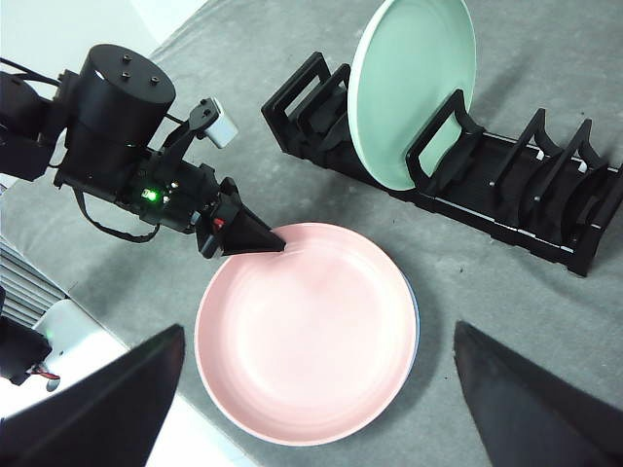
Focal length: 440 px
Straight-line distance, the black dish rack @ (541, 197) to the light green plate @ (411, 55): 18.7 cm.
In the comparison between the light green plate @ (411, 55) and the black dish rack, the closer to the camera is the black dish rack.
